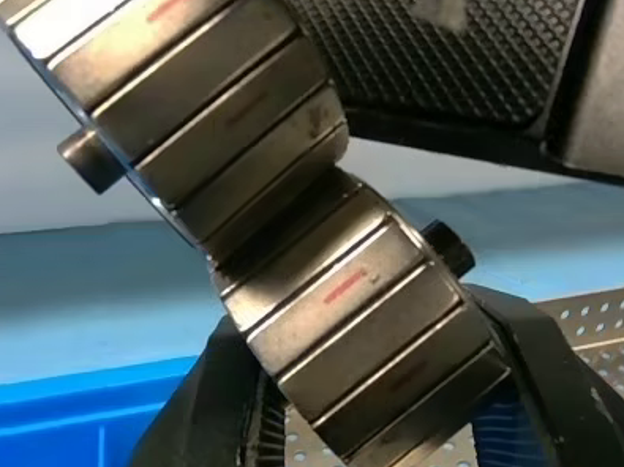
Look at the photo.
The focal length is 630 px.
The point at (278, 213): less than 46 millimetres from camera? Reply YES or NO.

NO.

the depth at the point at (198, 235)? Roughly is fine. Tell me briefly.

The z-distance from the camera to the point at (198, 235) is 71 millimetres.

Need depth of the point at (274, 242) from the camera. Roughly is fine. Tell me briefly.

Looking through the camera, the point at (274, 242) is about 74 millimetres away.

